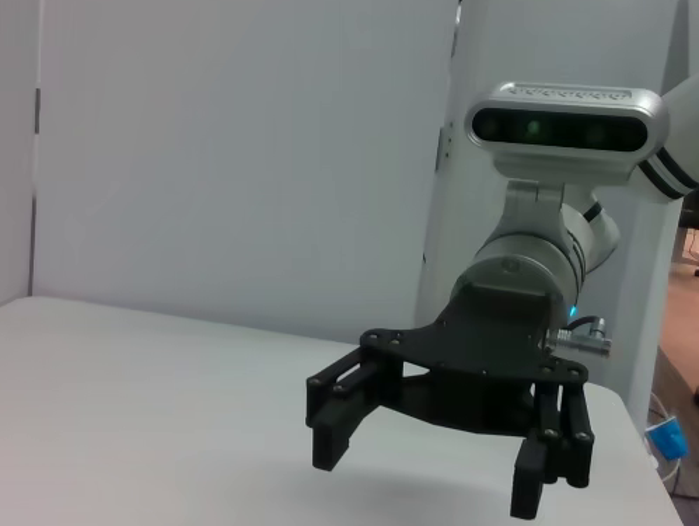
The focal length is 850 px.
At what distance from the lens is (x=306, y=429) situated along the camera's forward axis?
62.2 cm

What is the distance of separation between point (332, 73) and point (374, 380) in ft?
1.59

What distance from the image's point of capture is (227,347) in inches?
30.76

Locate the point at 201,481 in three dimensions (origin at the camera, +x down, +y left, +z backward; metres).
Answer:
(0.135, 0.091, -0.528)

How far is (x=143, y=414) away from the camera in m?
0.62

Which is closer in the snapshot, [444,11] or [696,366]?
[444,11]

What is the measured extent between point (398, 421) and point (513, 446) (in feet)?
0.29

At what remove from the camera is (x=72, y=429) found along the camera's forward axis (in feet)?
1.90

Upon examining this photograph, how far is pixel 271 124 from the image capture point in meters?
0.81

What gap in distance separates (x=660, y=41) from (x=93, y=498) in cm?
61.9

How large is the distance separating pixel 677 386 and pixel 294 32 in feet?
6.54

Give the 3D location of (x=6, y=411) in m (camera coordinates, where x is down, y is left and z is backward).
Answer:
(0.103, 0.238, -0.597)

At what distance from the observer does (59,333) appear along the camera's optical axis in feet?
2.52

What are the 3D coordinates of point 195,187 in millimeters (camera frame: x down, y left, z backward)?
(-74, 150, -832)

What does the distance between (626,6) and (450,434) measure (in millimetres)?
426

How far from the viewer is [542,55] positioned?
2.601ft

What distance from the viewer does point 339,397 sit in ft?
1.16

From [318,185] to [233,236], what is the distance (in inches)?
3.90

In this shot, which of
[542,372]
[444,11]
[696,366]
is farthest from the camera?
[696,366]

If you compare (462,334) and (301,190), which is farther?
(301,190)

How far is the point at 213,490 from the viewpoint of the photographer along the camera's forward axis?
0.52m

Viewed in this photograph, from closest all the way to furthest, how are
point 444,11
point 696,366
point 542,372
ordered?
point 542,372
point 444,11
point 696,366

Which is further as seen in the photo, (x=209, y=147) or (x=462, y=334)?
(x=209, y=147)
